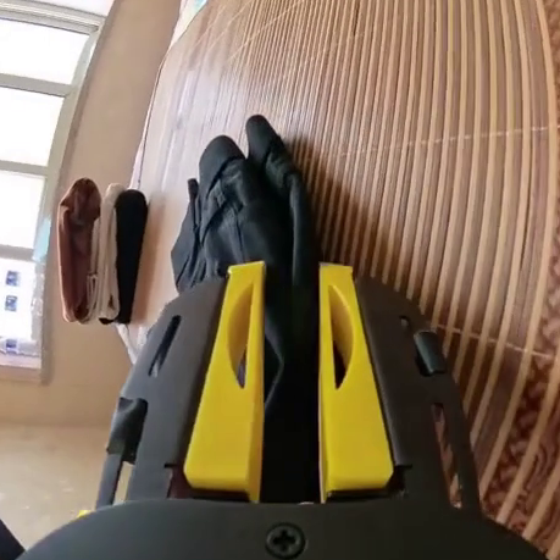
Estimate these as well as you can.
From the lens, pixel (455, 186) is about 0.13 meters away.
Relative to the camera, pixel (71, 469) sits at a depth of 1.20 meters.
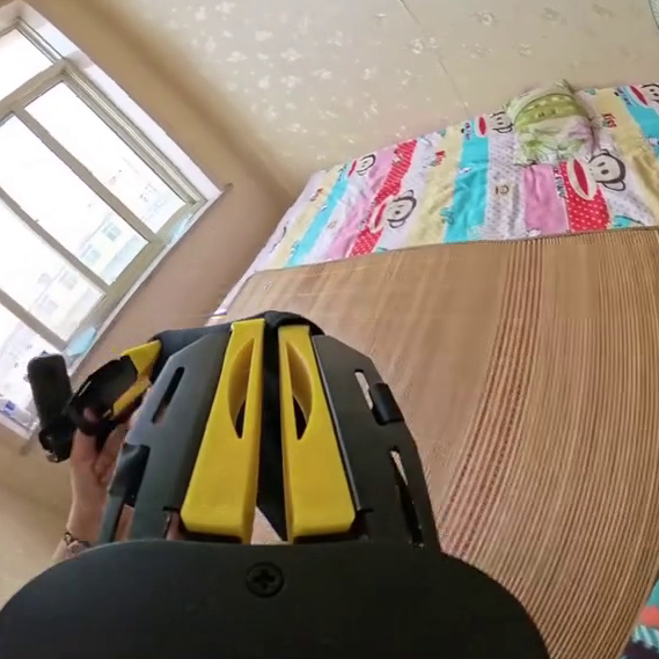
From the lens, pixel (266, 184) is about 2.00 meters away.
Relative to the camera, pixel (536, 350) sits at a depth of 0.53 meters.
